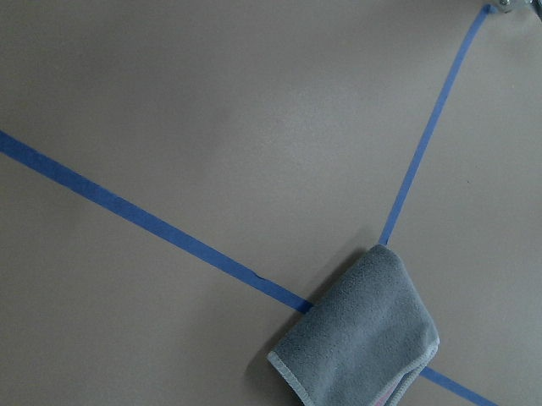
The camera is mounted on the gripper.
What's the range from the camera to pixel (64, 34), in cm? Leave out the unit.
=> 22.6
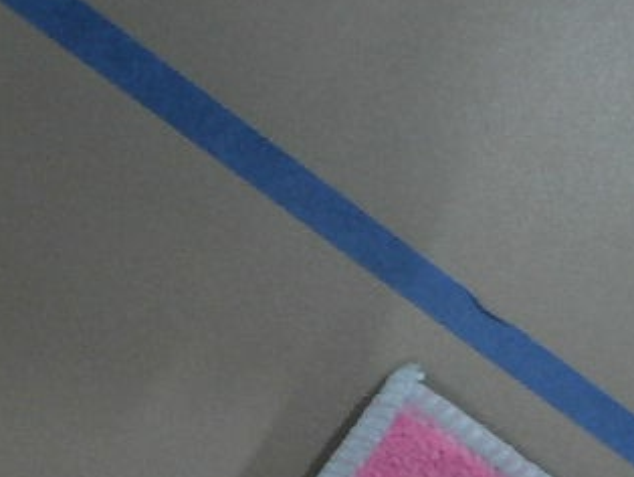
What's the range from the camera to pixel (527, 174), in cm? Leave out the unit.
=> 22.0
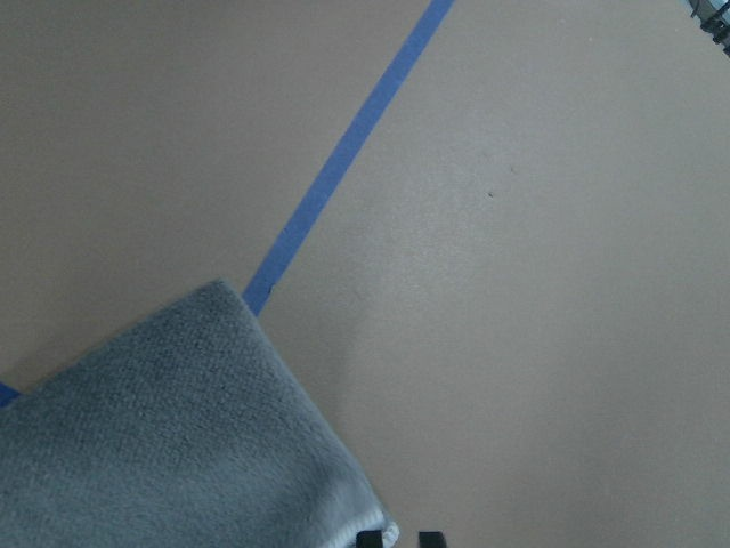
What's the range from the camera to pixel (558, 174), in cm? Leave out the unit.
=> 28.9
